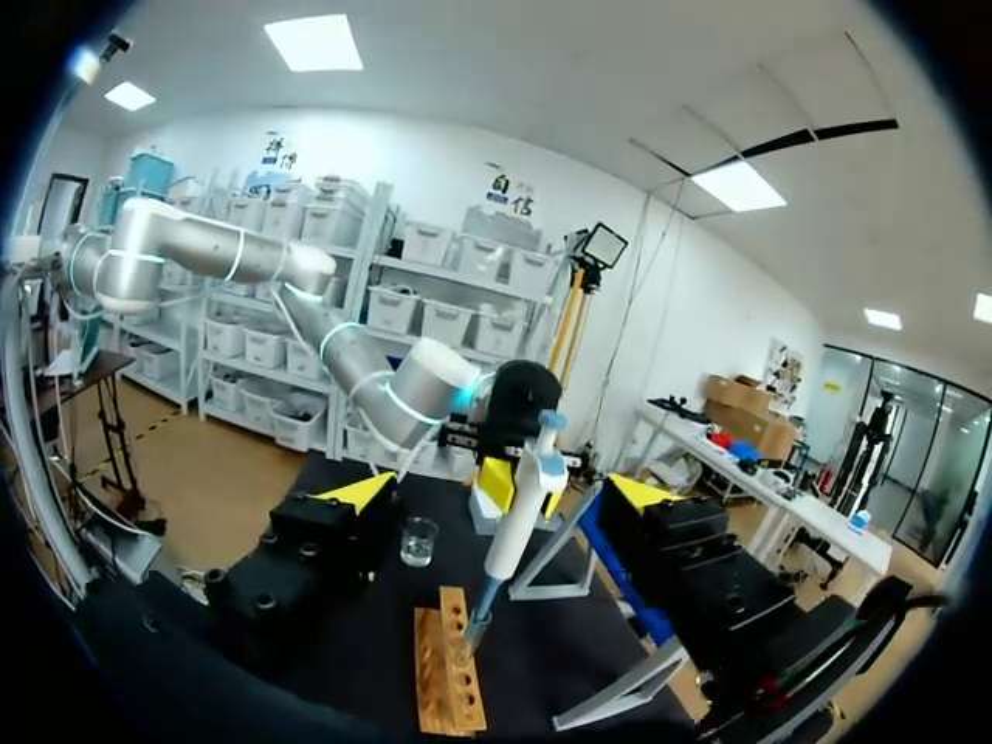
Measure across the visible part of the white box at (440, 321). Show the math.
True span ≈ 25.2 cm
Edge pixels: (423, 317), (466, 329)
Span in pixels = √((466 - 423)² + (329 - 317)²) = 45 px
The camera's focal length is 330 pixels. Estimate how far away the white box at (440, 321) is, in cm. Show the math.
Distance from the camera = focal length · true span / span in pixels = 330 · 25.2 / 45 = 184.8 cm
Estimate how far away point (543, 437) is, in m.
0.202
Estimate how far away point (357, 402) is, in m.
0.466
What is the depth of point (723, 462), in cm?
155.1
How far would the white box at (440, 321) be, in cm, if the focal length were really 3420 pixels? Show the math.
Distance from the camera = focal length · true span / span in pixels = 3420 · 25.2 / 45 = 1915.2 cm
